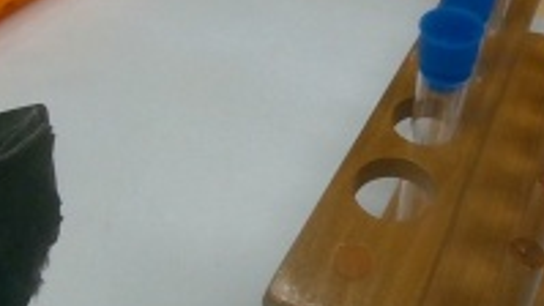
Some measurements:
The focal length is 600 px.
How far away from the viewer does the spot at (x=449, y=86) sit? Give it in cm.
About 15.6 cm.
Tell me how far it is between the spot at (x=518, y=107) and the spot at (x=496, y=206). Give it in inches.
About 2.5 in.
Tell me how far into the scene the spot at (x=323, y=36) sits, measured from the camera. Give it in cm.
About 36.4 cm.
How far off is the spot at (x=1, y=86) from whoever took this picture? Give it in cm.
About 36.2 cm.
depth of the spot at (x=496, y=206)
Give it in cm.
About 24.5 cm.
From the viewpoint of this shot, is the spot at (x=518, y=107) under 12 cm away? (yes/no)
No.
